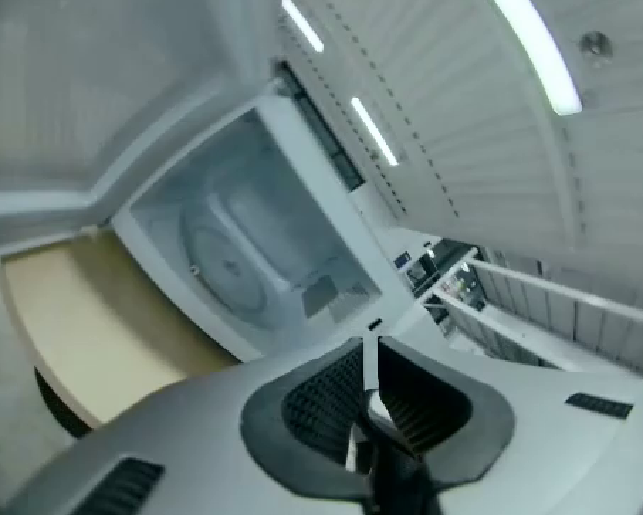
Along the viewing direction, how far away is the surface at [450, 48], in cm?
122.8 centimeters
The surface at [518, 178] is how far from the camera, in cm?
153.9 centimeters
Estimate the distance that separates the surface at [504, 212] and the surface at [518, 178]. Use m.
0.591 meters
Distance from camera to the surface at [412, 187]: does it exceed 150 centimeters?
Yes
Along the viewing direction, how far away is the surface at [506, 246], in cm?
233.7 centimeters
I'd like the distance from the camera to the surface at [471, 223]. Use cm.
271.6 centimeters
